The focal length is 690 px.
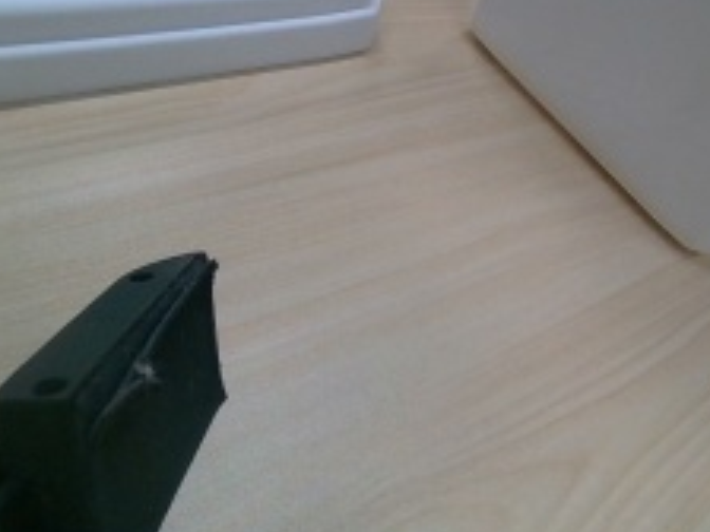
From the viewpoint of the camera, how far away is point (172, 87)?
0.276m

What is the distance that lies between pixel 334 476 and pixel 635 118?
207 millimetres

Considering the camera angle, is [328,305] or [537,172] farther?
[537,172]

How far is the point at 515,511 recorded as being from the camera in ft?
0.664

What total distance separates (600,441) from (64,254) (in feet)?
0.596

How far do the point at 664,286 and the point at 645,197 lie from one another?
4.5 centimetres

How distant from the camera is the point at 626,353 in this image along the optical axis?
0.256 metres

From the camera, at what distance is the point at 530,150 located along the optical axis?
320mm

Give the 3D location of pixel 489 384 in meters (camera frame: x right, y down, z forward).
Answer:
(0.045, 0.040, 0.229)

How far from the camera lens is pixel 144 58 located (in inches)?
10.43

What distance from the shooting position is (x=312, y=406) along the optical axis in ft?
0.674

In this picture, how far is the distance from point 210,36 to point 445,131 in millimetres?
108

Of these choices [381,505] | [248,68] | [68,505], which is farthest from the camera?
[248,68]

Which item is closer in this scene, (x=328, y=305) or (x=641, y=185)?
(x=328, y=305)

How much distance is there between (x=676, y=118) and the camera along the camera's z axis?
0.279 meters

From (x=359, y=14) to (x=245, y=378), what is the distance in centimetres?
18.5

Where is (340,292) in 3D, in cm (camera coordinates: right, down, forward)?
(-0.4, 0.9, 23.5)

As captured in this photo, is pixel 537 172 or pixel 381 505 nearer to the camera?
pixel 381 505

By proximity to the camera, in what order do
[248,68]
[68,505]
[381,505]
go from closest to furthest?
[68,505], [381,505], [248,68]

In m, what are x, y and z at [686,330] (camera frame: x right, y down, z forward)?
(0.137, 0.027, 0.274)

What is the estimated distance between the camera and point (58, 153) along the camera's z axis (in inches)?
9.43

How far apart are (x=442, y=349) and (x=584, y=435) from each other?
0.055m

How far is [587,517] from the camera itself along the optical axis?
0.207m
